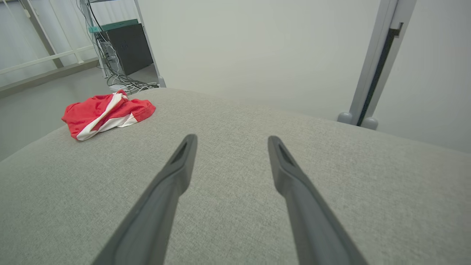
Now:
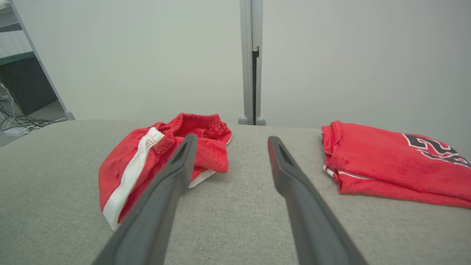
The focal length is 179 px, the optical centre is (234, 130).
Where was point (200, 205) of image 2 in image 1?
hidden
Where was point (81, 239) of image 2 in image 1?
[186, 249]
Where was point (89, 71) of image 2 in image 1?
[185, 40]
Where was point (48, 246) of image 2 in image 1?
hidden
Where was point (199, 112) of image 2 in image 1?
[290, 98]
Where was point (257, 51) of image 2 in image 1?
[397, 29]
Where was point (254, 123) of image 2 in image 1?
[358, 122]
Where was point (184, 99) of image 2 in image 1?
[275, 81]
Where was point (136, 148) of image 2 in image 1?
hidden
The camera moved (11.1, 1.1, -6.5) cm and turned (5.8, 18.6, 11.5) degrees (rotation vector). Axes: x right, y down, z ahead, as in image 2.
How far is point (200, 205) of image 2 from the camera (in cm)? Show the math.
Match in image 1: hidden, so can't triangulate
Depth ~ 23.1 cm
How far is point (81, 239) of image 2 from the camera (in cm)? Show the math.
Match in image 1: (186, 249)
Lens distortion: too large to triangulate
Depth ~ 20.2 cm
